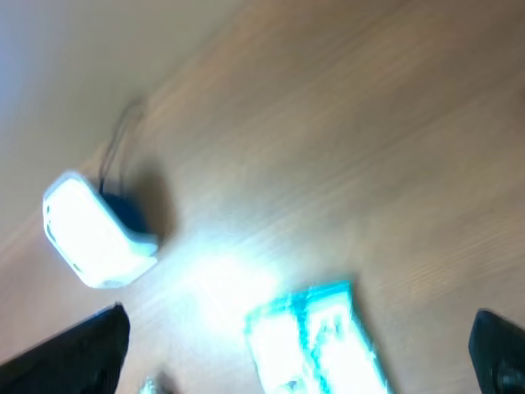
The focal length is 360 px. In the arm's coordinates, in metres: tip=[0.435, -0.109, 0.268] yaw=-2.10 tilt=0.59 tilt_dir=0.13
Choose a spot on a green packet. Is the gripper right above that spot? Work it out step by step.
Green packet: pixel (308, 339)
Going straight down, the gripper lands at: (408, 239)
Offset right in the image: about -0.105 m
Offset up in the image: about -0.115 m
Image right, in the arm's axes = (cos(yaw), sin(yaw)) = (cos(-2.10), sin(-2.10)) = (-0.505, -0.863)
Image up, in the arm's axes = (-sin(yaw), cos(yaw)) = (0.863, -0.505)
Move = offset right * image right + offset up * image up = -0.105 * (-0.505, -0.863) + (-0.115) * (0.863, -0.505) = (-0.046, 0.149) m
Target = tip + move = (0.435, -0.109) + (-0.046, 0.149) = (0.389, 0.040) m
Distance to move = sqrt((-0.046)^2 + 0.149^2) = 0.156 m
Lined up (within 0.02 m)? 0.156 >= 0.02, so no
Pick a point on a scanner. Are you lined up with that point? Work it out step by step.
Scanner: pixel (96, 229)
Going straight down, the gripper lands at: (408, 239)
Offset right in the image: about -0.356 m
Offset up in the image: about 0.001 m
Image right, in the arm's axes = (cos(yaw), sin(yaw)) = (cos(-2.10), sin(-2.10)) = (-0.505, -0.863)
Image up, in the arm's axes = (-sin(yaw), cos(yaw)) = (0.863, -0.505)
Move = offset right * image right + offset up * image up = -0.356 * (-0.505, -0.863) + 0.001 * (0.863, -0.505) = (0.181, 0.307) m
Target = tip + move = (0.435, -0.109) + (0.181, 0.307) = (0.616, 0.198) m
Distance to move = sqrt(0.181^2 + 0.307^2) = 0.356 m
Lined up (within 0.02 m)? 0.356 >= 0.02, so no
